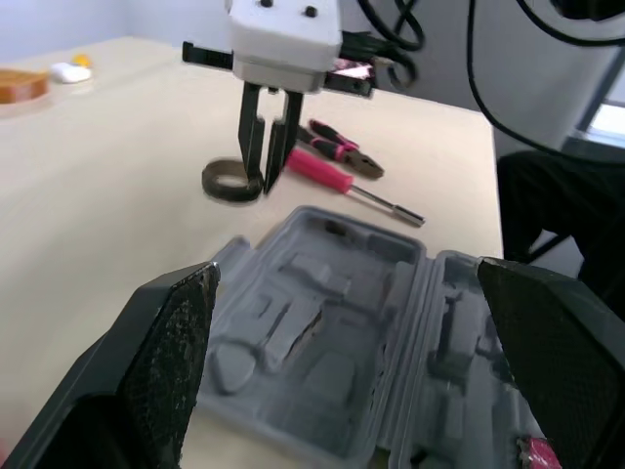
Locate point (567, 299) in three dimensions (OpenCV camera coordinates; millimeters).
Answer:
(46, 12, 69)

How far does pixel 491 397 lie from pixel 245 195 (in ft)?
0.641

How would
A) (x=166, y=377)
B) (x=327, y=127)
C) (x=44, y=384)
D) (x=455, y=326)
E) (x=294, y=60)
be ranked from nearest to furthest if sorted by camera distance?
(x=166, y=377), (x=294, y=60), (x=44, y=384), (x=455, y=326), (x=327, y=127)

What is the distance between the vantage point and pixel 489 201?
41.3cm

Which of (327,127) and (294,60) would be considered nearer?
(294,60)

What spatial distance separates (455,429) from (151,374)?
195 millimetres

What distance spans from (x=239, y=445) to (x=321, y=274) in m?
0.124

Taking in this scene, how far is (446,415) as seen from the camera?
211 mm

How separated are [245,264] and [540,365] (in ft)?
0.748

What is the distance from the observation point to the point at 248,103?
0.228 meters

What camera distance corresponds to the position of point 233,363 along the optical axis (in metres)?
0.219

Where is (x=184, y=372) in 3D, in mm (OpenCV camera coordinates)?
(-26, 27, 75)

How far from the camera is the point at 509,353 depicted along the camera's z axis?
0.086 meters

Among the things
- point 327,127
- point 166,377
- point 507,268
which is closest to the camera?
point 166,377

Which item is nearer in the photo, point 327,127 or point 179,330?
point 179,330

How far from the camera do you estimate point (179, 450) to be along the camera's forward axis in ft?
0.234

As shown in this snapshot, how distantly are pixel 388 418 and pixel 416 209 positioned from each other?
236 mm

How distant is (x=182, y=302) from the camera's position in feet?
0.251

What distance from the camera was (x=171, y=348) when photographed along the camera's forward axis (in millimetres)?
70

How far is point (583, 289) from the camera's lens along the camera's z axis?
7.2cm

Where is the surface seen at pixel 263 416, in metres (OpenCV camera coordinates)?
(-0.027, 0.095, 0.199)

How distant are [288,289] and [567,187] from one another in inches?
33.44
